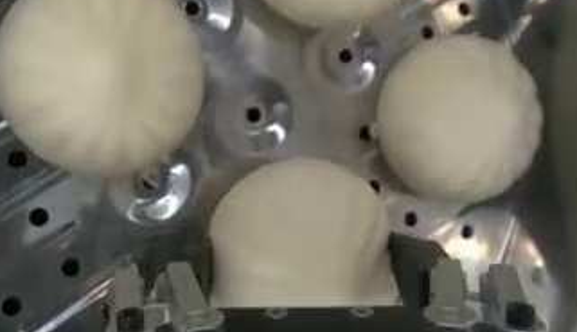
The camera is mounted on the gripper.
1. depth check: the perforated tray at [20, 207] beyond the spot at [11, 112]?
Yep
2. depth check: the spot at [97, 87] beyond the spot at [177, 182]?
Nope
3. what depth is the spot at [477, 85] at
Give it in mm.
242 millimeters
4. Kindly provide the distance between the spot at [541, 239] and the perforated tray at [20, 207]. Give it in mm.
223 millimeters
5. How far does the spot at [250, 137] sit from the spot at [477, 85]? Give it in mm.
96 millimeters
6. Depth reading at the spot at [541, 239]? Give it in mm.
274 millimeters
